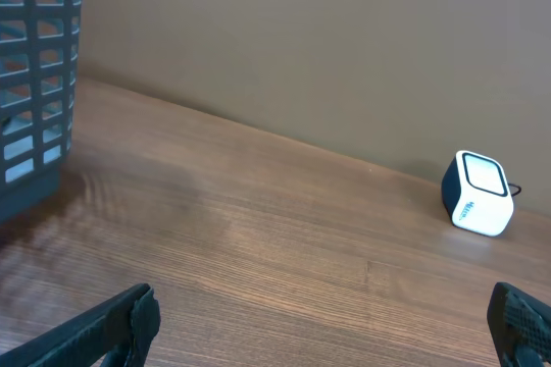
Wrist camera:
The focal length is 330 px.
**how much left or right till im lined up with the basket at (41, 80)
I need it in cm.**
left by 22.5 cm

**Report the distance the basket lies ahead of the fingertips along the gripper's heading. I need it in cm.**
20.0 cm

